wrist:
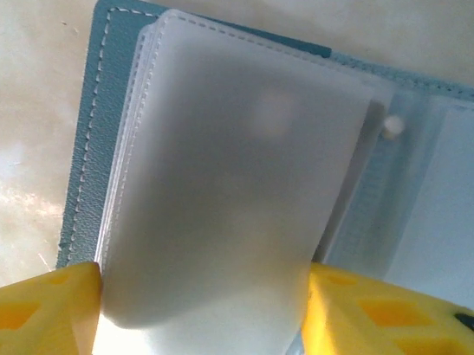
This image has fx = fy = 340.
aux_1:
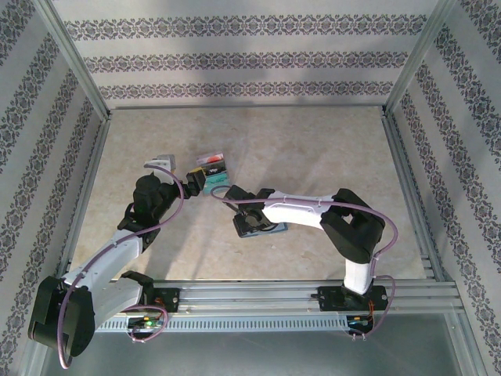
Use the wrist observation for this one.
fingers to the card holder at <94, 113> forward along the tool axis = 1.3 cm
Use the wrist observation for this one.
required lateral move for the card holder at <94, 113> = left
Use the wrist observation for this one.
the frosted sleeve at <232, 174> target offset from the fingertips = 0.8 cm right, 3.1 cm up and 0.4 cm forward
